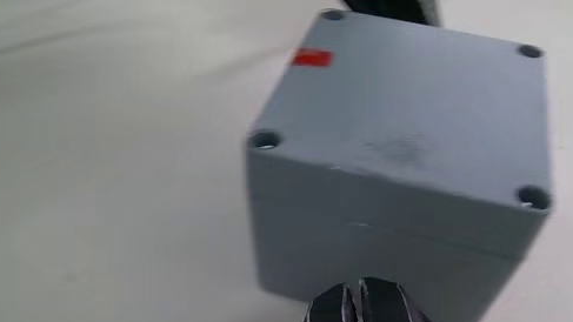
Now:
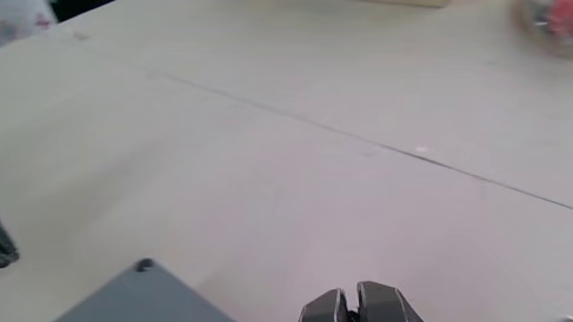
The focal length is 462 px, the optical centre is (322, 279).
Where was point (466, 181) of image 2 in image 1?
out of view
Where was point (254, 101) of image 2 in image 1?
out of view
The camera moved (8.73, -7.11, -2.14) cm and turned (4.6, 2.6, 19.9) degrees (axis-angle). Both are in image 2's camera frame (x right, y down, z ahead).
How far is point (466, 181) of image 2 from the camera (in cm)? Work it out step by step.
Same point in image 1: out of view, so can't triangulate
Depth by eye ~ 27.1 cm
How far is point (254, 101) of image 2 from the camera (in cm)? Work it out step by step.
Same point in image 1: out of view, so can't triangulate
Depth by eye ~ 35.2 cm
